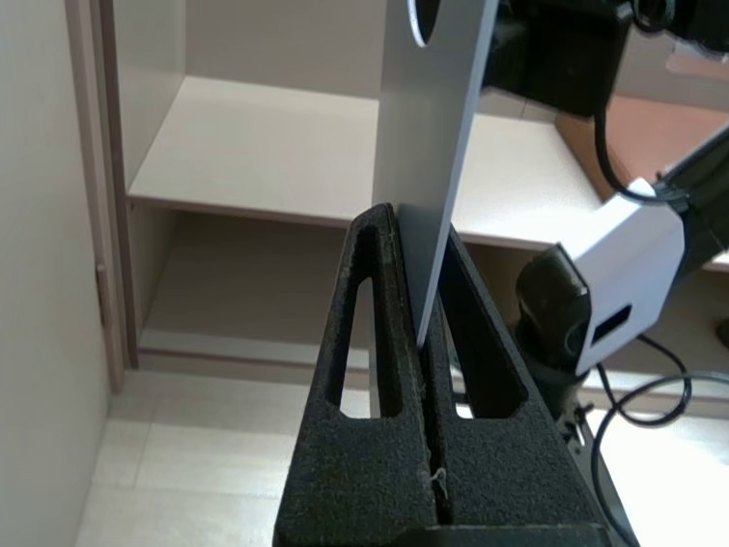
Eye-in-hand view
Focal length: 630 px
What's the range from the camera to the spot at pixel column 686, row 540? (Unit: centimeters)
Maybe 110.8 centimeters.

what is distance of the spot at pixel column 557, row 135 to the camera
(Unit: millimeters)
Looks like 1367 millimeters.

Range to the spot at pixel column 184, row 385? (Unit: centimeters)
It's about 116.8 centimeters away.

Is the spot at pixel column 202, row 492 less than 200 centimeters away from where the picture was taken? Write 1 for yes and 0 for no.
1

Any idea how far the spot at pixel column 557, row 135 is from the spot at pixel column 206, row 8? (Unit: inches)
I'd say 30.6 inches.

